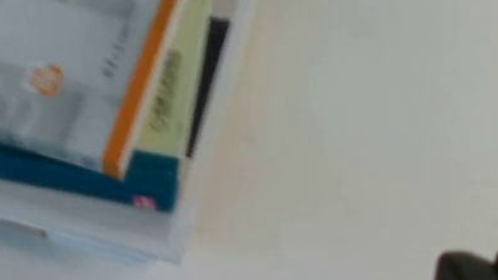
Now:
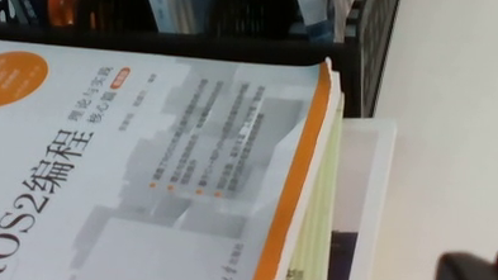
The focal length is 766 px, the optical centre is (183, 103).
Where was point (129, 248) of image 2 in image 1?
[27, 19]
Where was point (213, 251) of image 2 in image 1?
[104, 29]
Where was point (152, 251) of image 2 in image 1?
[48, 23]
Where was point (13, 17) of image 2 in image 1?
out of view
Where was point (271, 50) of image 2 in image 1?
out of view
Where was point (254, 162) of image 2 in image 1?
out of view
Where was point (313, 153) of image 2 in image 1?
out of view
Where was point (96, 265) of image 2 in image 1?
out of view
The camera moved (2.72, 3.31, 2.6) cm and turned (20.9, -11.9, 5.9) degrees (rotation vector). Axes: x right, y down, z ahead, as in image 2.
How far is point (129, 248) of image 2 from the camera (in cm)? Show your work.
Match in image 1: (27, 19)
Lens distortion: small
Without the rotation = (27, 19) rotated by (-20.9, 11.9, -5.9) degrees = (194, 311)
Shift in x = 194 - 129 = 65 px
Pixels from centre = 194 - 183 = 11 px
Depth = (focal length * move right - pixels from centre * move ahead) / shift = (766 * 2.72 - 11 * 2.6) / 65 = (2083.52 - 28.6) / 65 = 2054.92 / 65 = 31.6 cm
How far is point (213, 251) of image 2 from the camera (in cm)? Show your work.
Match in image 1: (104, 29)
Lens distortion: small
Without the rotation = (104, 29) rotated by (-20.9, 11.9, -5.9) degrees = (273, 315)
Shift in y = 315 - 251 = 64 px
Pixels from centre = 315 - 103 = 212 px
Depth = (focal length * move down - pixels from centre * move ahead) / shift = (766 * 3.31 - 212 * 2.6) / 64 = (2535.46 - 551.2) / 64 = 1984.26 / 64 = 31.0 cm
